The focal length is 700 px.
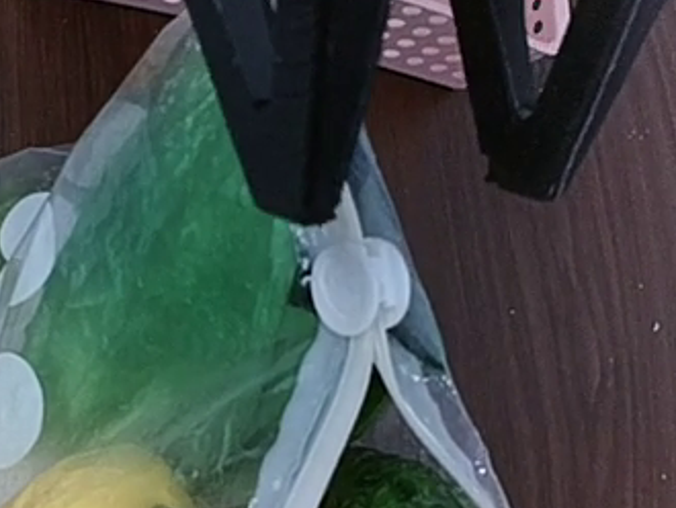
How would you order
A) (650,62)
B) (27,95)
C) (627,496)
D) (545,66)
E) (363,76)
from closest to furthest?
(363,76)
(27,95)
(545,66)
(627,496)
(650,62)

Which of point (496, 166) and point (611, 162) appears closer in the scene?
point (496, 166)

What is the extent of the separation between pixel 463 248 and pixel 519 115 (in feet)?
0.909

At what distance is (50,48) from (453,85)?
0.222 m

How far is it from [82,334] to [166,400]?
0.029m

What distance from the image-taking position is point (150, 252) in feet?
0.464

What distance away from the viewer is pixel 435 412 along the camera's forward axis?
11.8cm

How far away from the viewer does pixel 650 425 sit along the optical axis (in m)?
0.440

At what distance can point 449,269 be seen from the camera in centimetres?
38.2

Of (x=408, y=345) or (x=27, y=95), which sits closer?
(x=408, y=345)

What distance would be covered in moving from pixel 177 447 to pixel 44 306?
2.18 inches

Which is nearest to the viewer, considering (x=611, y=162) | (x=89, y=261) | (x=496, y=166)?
(x=496, y=166)

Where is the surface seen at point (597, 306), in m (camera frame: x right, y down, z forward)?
(0.168, 0.032, 0.429)

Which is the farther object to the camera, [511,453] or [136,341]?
[511,453]

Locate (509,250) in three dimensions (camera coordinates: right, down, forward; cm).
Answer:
(10.1, -0.2, 40.3)

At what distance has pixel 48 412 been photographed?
14.5 centimetres

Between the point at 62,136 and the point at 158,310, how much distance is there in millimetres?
199

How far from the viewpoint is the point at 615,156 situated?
1.506 feet

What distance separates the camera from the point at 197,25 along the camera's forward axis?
8.9 centimetres

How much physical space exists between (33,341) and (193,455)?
5.7 cm

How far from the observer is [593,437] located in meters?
0.415

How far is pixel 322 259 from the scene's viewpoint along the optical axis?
116 mm

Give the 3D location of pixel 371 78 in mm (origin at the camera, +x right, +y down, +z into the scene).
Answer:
(4, -20, 77)
